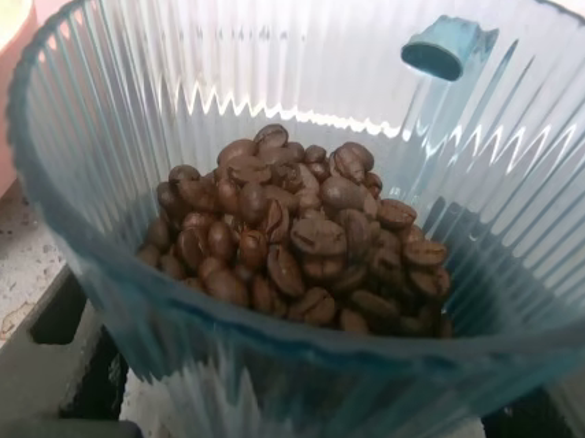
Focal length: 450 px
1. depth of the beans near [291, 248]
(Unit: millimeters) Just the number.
101
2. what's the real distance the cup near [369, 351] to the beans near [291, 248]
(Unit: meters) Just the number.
0.055
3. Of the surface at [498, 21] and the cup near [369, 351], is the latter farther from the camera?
no
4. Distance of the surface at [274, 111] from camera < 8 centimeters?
no
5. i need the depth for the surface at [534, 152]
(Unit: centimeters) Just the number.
11.2
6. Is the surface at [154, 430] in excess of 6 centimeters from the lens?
yes
